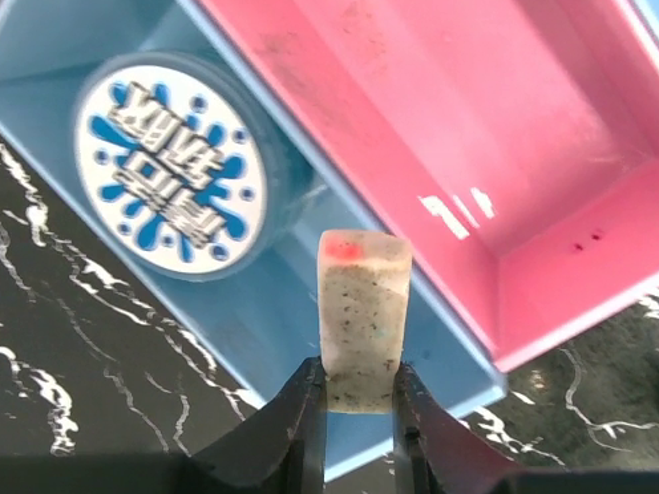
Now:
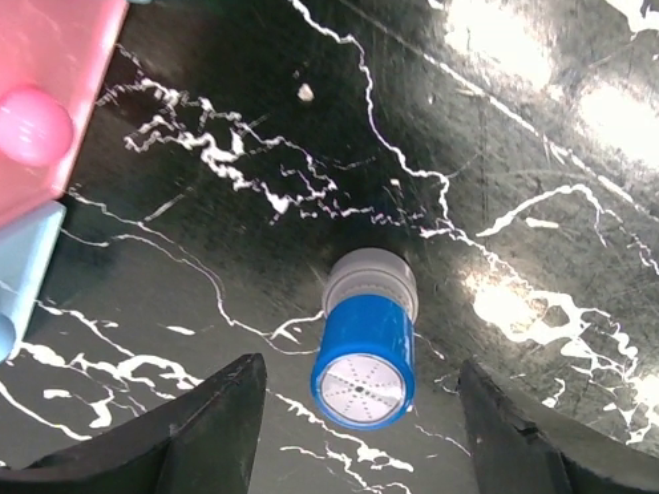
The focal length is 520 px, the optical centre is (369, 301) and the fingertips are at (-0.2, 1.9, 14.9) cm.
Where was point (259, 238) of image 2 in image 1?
[640, 356]
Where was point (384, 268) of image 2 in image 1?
out of view
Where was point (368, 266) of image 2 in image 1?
out of view
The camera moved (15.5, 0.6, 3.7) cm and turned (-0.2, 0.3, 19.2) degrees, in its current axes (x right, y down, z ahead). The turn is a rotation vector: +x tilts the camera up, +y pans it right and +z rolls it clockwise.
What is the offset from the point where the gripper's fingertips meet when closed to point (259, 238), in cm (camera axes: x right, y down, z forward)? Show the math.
Same point in image 1: (640, 356)
Lens distortion: small
Corrected for the turn = (640, 356) rotated by (0.2, -0.3, -19.2) degrees = (639, 263)
Parallax in x = 639 - 259 = 380 px
Pixels from centre = 639 - 369 = 270 px
Depth = (focal length * move right - pixels from centre * move ahead) / parallax = (520 * 15.5 - 270 * 3.7) / 380 = (8060 - 999) / 380 = 7061 / 380 = 18.6 cm
Right of the camera = (x - centre x) * depth / focal length = (259 - 369) * 18.6 / 520 = -3.9 cm
Down from the camera = (y - centre y) * depth / focal length = (238 - 301) * 18.6 / 520 = -2.3 cm
Offset = (right, down, depth) - fingertips = (-3.9, -2.3, 18.6) - (-0.2, 1.9, 14.9) = (-3.7, -4.2, 3.7) cm
Would the fingertips close on that exact spot? no
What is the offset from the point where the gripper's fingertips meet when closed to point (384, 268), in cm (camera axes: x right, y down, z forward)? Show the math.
Same point in image 1: out of view, so can't triangulate
Estimated depth: about 17.1 cm
Right of the camera = (x - centre x) * depth / focal length = (384 - 369) * 17.1 / 520 = 0.5 cm
Down from the camera = (y - centre y) * depth / focal length = (268 - 301) * 17.1 / 520 = -1.1 cm
Offset = (right, down, depth) - fingertips = (0.5, -1.1, 17.1) - (-0.2, 1.9, 14.9) = (0.7, -3.0, 2.2) cm
Would the fingertips close on that exact spot? no
